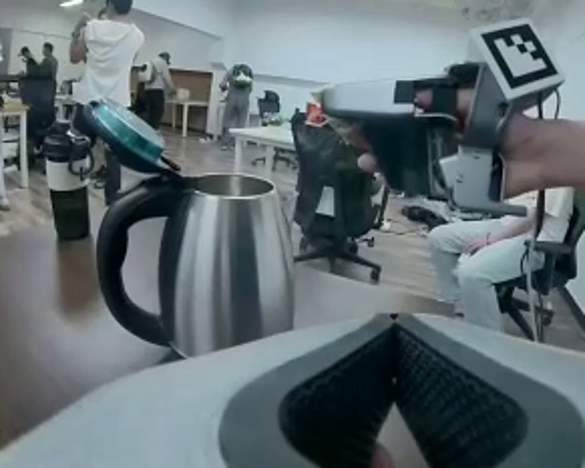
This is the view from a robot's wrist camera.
camera to point (549, 79) longer than camera to the kettle located at (226, 260)?
[A] No [B] Yes
[A]

What's the camera-distance offset of point (425, 49) beyond point (459, 69)?
[A] 3.59 m [B] 2.04 m
[A]

How much further away from here is point (310, 3) than point (437, 41)?
[A] 0.57 m [B] 2.56 m [C] 5.45 m [D] 1.21 m
[A]

Estimate how far point (310, 3) lies from the kettle located at (226, 260) in the physical scene.
[A] 5.45 m [B] 2.49 m [C] 11.94 m [D] 26.14 m
[A]

What's the depth to point (479, 45)?
[A] 0.32 m [B] 0.16 m [C] 0.08 m
[B]

I'd like the distance from the camera to point (161, 1).
[A] 4.03 m [B] 17.63 m [C] 36.86 m [D] 8.43 m
[A]

how far between point (425, 49) and point (459, 69)
[A] 7.88 m [B] 4.84 m [C] 2.97 m
[B]

